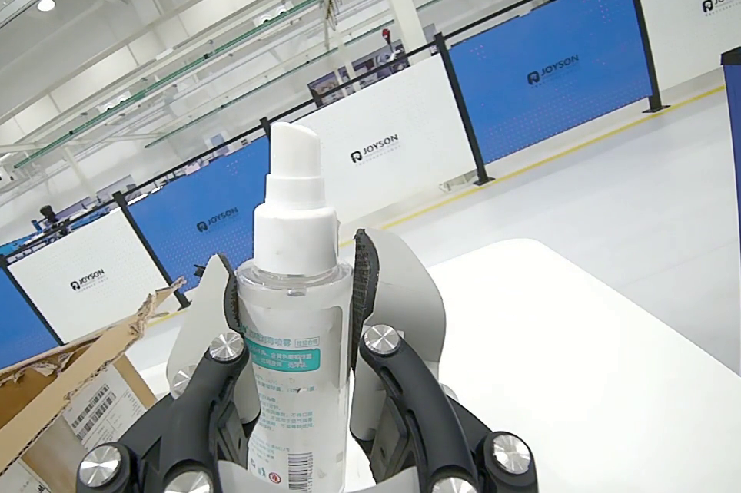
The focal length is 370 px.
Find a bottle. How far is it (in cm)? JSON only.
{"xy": [293, 290], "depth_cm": 10.2}
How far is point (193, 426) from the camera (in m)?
0.071
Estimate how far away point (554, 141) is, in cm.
293.3
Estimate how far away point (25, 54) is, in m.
4.324
